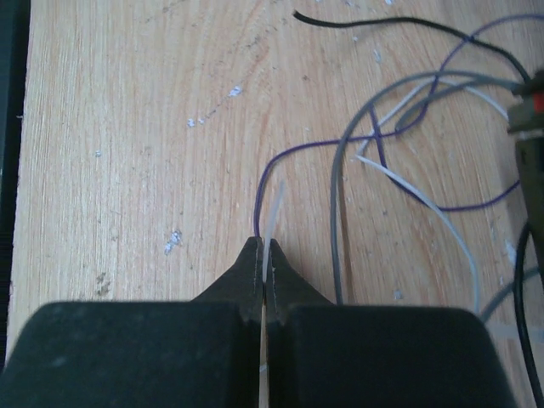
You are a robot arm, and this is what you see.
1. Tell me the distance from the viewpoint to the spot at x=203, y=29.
~0.189 meters
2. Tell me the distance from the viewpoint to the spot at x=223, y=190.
~0.169 meters
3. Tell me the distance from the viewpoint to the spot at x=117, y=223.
~0.165 meters
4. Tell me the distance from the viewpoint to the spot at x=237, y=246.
~0.164 meters
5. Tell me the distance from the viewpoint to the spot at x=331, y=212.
~0.168 meters
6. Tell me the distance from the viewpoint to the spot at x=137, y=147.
~0.173 meters
